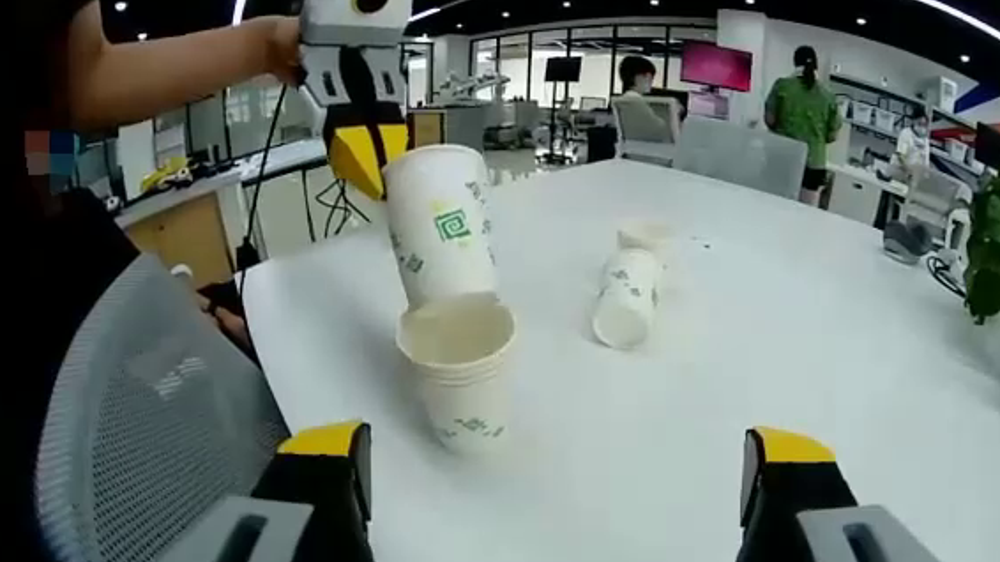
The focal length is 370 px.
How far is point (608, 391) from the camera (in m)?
0.299
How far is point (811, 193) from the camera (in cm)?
209.1
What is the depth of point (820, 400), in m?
0.269
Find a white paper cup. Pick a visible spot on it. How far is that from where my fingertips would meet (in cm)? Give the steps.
Where the fingertips would meet: pixel (585, 404), depth ≈ 12.8 cm
White paper cup: pixel (621, 317), depth ≈ 33.6 cm
Forward = object depth - fingertip depth = 33.6 - 12.8 = 20.8 cm
Right of the fingertips ≈ 5.0 cm
Down from the fingertips ≈ 0.4 cm
Straight-line distance = √(forward² + right² + down²) = √(20.8² + 5.0² + 0.4²) = 21.4 cm
